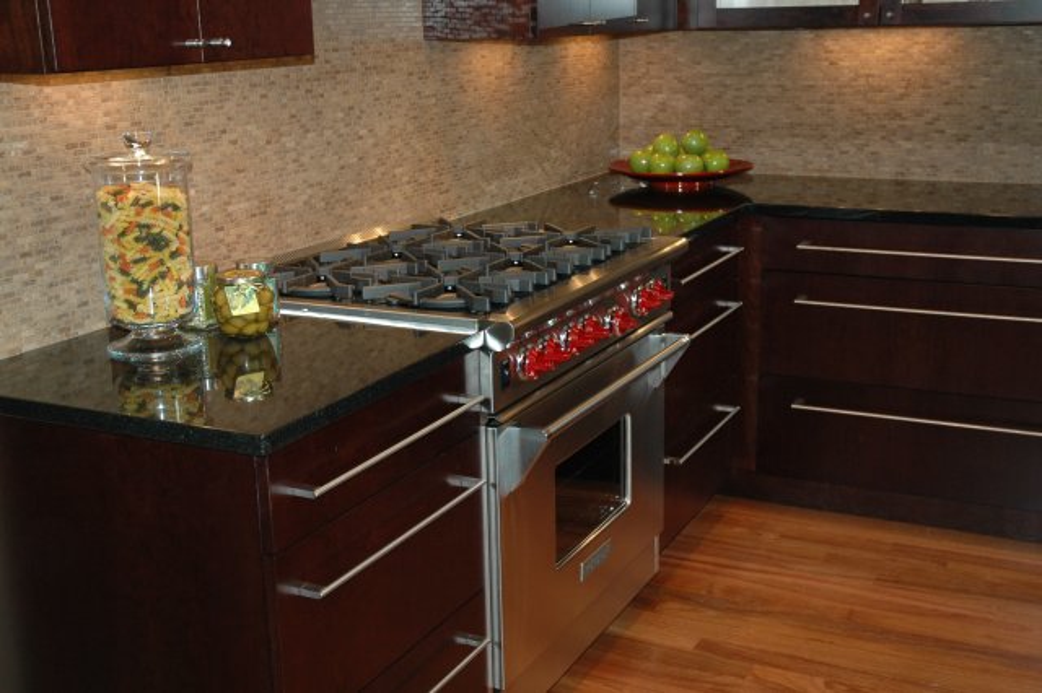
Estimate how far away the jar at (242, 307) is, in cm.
233.4
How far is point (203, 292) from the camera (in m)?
2.381
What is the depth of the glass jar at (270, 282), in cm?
242.4
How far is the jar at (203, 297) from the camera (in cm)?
240.2
